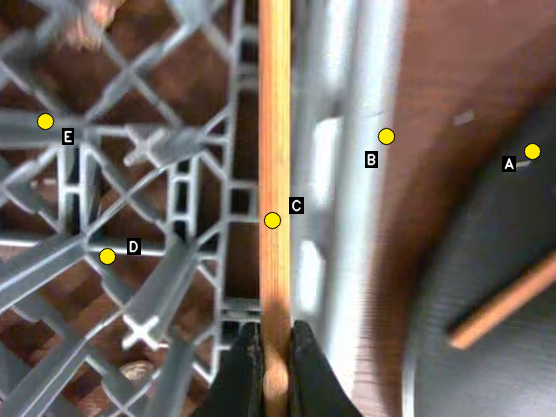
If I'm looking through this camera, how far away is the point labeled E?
approx. 13.9 centimeters
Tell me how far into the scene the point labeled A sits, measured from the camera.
approx. 19.6 centimeters
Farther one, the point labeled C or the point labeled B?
the point labeled B
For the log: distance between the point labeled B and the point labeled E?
approx. 15.1 centimeters
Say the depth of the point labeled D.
approx. 18.7 centimeters
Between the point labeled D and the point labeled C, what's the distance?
approx. 13.2 centimeters
